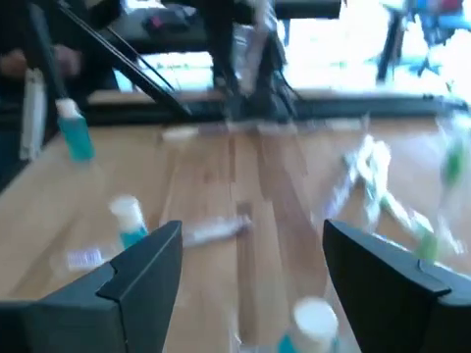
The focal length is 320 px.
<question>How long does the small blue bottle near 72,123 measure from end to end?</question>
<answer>9.1 cm.</answer>
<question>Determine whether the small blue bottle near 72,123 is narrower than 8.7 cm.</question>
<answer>Yes.</answer>
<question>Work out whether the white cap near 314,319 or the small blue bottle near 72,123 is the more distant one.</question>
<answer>The small blue bottle.</answer>
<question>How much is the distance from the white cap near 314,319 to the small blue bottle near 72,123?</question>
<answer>41.6 cm.</answer>
